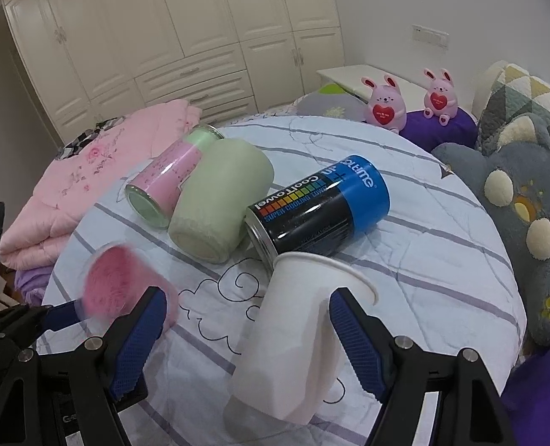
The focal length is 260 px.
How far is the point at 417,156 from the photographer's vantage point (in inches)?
11.61

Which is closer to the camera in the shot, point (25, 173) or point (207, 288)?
point (207, 288)

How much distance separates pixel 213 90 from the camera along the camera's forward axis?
5.520 feet

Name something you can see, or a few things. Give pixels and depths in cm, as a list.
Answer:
- white paper cup (293,335): 12.2 cm

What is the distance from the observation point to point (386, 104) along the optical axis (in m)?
0.549

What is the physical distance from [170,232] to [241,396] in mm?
155

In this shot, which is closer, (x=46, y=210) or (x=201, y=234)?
(x=201, y=234)

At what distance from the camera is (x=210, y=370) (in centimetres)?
16.4

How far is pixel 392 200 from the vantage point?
25.1cm

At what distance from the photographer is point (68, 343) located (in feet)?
0.594

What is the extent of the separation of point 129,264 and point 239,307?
0.303 feet

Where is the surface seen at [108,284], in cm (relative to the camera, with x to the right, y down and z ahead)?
(-11.2, 4.2, 14.6)

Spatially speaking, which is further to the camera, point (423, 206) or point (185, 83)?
point (185, 83)

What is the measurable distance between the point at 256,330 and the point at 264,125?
1.169ft

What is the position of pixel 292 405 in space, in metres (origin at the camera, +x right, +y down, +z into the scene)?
(0.011, 0.091, 0.106)

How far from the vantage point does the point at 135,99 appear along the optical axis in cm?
154.0

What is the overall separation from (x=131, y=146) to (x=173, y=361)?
983 millimetres

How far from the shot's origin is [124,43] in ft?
4.079
